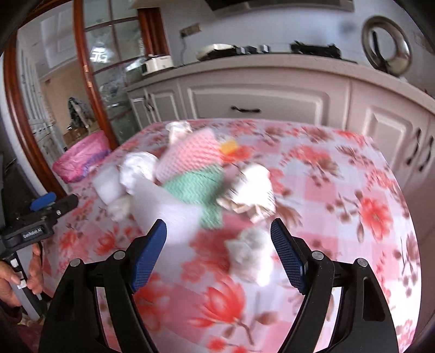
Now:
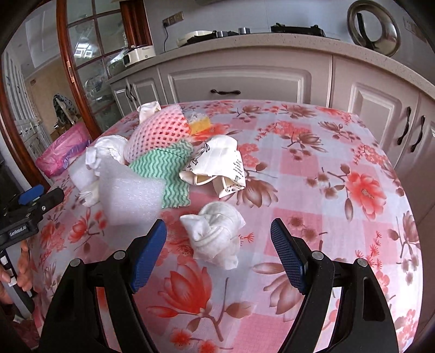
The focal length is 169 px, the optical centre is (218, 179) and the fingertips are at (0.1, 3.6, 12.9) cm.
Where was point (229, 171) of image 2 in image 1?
[264, 200]
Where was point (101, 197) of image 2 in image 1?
[135, 216]
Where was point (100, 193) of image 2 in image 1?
[134, 211]
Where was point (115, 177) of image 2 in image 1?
[159, 203]
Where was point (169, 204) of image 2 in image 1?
[204, 225]
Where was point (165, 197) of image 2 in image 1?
[201, 219]
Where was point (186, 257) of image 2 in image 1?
[222, 275]
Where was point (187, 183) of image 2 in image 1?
[222, 208]
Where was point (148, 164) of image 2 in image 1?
[182, 186]
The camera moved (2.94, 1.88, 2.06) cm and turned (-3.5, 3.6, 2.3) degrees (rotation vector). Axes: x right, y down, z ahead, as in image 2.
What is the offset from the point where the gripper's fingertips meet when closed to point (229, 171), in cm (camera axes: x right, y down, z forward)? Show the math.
In image 1: (264, 200)
Lens distortion: small
Without the rotation = (264, 200) rotated by (3.5, -3.6, -2.3) degrees = (253, 188)
Disparity in x = 253 - 229 = 24 px
Pixels from centre = 253 - 218 = 35 px
Depth = (focal length * move right - pixels from centre * move ahead) / disparity = (169 * 2.94 - 35 * 2.06) / 24 = (496.86 - 72.1) / 24 = 424.76 / 24 = 17.7 cm
Right of the camera = (x - centre x) * depth / focal length = (229 - 218) * 17.7 / 169 = 1.2 cm
Down from the camera = (y - centre y) * depth / focal length = (171 - 179) * 17.7 / 169 = -0.8 cm
From the fingertips = (right, down, depth) - fingertips = (1.2, -0.8, 17.7) - (0.1, 3.6, 12.9) = (1.1, -4.4, 4.8) cm
Between the fingers? no
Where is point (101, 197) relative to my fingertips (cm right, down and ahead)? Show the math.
In image 1: (135, 216)
Lens distortion: too large to triangulate
Estimated depth ≈ 16.0 cm
Right of the camera ≈ -13.7 cm
Down from the camera ≈ 2.1 cm
From the fingertips = (right, down, depth) - fingertips = (-13.7, 2.1, 16.0) - (0.1, 3.6, 12.9) = (-13.8, -1.5, 3.1) cm
Between the fingers? no
